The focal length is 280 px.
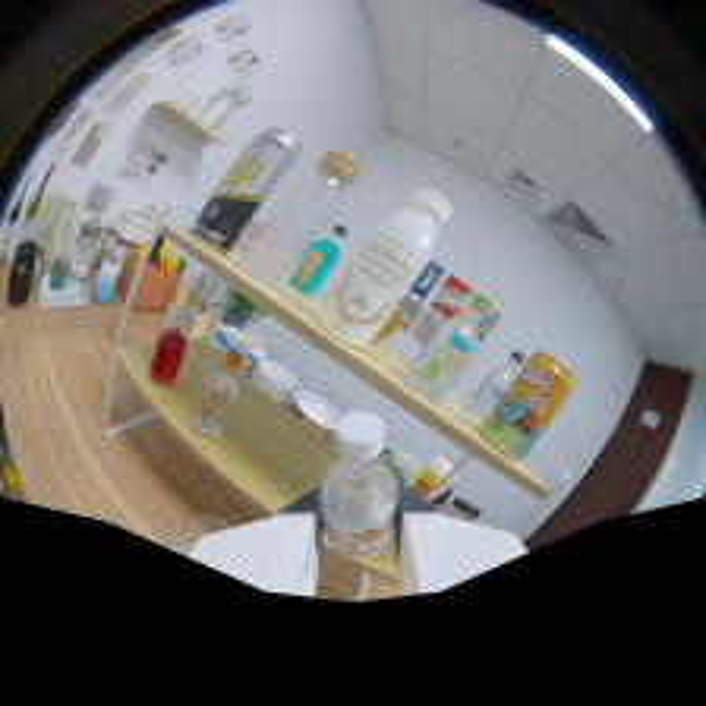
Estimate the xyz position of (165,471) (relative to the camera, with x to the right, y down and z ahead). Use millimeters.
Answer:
(-289, 179, 322)

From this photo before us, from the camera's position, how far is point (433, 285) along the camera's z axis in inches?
74.33

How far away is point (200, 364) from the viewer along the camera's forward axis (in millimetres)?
372

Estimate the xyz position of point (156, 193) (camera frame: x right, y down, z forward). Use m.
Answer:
(-0.769, -0.630, 0.709)

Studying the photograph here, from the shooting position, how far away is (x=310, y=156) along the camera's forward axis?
54.00 inches

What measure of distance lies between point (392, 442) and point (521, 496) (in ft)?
4.69

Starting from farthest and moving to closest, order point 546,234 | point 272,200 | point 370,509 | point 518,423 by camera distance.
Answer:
point 546,234
point 272,200
point 518,423
point 370,509

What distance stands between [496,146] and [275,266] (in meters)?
2.00

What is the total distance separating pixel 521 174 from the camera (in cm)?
136.0

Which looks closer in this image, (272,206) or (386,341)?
(272,206)

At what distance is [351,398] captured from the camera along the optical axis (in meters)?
2.11

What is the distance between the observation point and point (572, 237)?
1532 millimetres

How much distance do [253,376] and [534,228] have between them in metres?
2.33

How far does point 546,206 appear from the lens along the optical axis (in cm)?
146.3

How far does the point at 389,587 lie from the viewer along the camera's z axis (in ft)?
1.15

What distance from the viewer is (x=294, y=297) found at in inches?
10.90

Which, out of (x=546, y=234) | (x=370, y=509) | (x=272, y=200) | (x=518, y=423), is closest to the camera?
(x=370, y=509)

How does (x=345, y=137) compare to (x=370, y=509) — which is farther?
(x=345, y=137)

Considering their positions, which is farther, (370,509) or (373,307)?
(373,307)

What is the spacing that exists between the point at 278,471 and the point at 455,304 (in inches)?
73.14

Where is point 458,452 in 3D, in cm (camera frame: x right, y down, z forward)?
(85.2, 78.9, 202.0)

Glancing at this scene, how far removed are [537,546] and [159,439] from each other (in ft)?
10.17

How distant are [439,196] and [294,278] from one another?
8.13 inches
